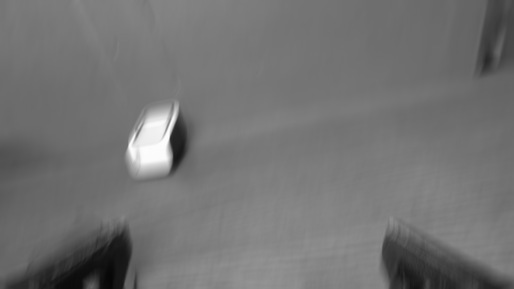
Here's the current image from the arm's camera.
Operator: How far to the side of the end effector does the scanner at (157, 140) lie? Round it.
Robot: 0.19 meters to the left.
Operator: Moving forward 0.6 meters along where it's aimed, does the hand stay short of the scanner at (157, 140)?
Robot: Nope.
